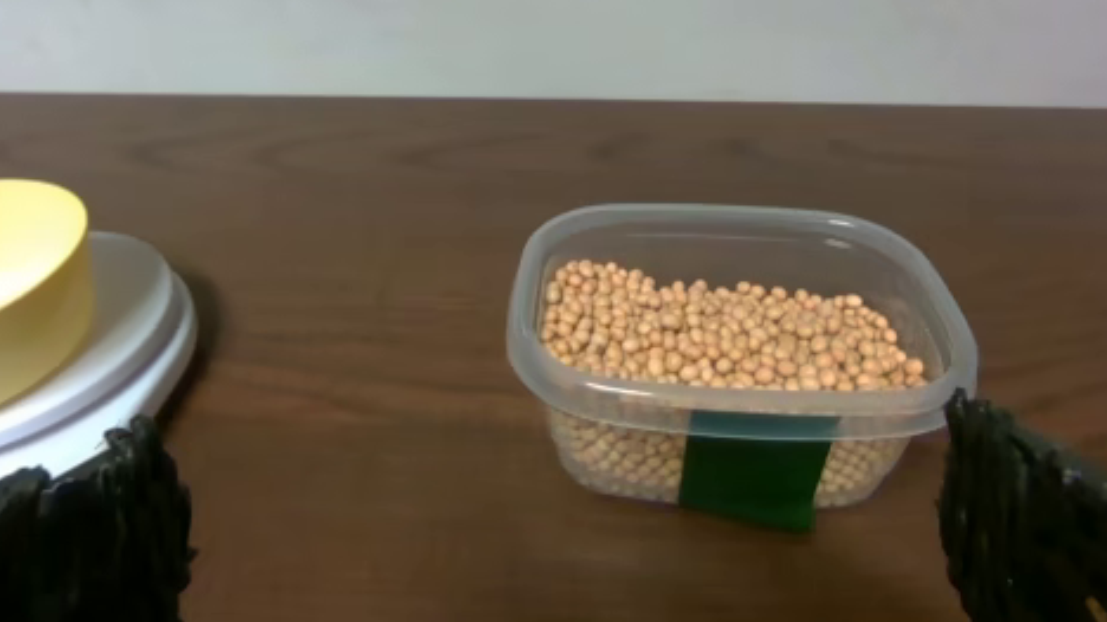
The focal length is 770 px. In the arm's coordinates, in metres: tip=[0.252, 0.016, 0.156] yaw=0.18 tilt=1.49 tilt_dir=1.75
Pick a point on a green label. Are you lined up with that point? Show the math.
Green label: at (748, 476)
Going straight down, the gripper lands: below the image
Gap right in the image ≈ 0.069 m
Gap up in the image ≈ 0.122 m
Image right, in the arm's axes = (cos(yaw), sin(yaw)) = (cos(0.18), sin(0.18)) = (0.984, 0.179)
Image up, in the arm's axes = (-sin(yaw), cos(yaw)) = (-0.179, 0.984)
Move = gap right × image right + gap up × image up = 0.069 × (0.984, 0.179) + 0.122 × (-0.179, 0.984) = (0.046, 0.132) m
New position = tip + move = (0.252, 0.016) + (0.046, 0.132) = (0.298, 0.148) m
Distance to move = √(0.046² + 0.132²) = 0.140 m
Lined up (within 0.02 m)? 0.140 ≥ 0.02, so no
